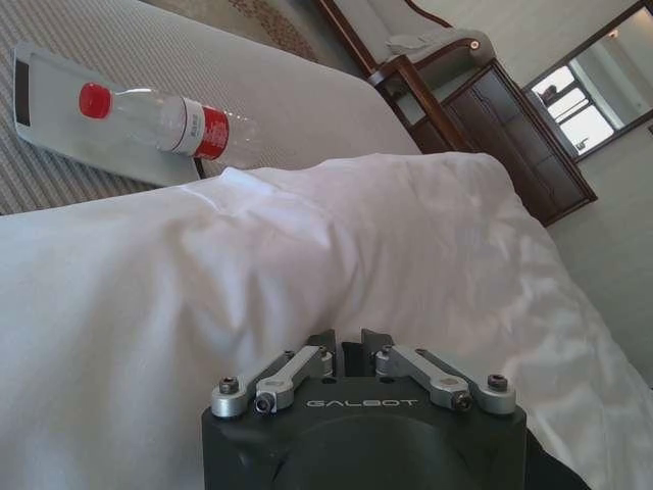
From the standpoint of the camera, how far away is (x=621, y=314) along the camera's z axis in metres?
3.083

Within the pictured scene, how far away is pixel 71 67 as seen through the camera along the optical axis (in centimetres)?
41.7

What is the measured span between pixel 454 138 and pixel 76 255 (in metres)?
1.560

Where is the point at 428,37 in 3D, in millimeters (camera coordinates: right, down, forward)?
(673, -1452, 2720)

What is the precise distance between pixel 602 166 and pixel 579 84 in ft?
2.038

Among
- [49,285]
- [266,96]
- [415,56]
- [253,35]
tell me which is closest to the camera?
[49,285]

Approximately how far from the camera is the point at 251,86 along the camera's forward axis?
0.741m

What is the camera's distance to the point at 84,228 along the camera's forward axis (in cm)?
14.4

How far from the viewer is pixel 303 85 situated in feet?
3.132

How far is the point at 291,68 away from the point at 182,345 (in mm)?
941

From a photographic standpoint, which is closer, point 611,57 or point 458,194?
point 458,194

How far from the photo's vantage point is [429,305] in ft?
1.115

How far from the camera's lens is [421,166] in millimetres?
519

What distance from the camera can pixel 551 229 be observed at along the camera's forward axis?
3.166m

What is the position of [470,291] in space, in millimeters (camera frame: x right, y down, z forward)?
(177, 51, 500)

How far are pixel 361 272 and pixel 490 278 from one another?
1.282 ft

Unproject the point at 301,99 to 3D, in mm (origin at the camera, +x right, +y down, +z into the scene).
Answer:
(-61, -335, 890)

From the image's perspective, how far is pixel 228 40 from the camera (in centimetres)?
77.5

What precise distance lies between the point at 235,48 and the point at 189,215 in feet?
2.367

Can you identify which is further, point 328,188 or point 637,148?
point 637,148

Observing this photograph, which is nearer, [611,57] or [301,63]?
[301,63]

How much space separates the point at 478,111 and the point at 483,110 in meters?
0.034

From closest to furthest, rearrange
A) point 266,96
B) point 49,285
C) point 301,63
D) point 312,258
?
point 49,285 < point 312,258 < point 266,96 < point 301,63
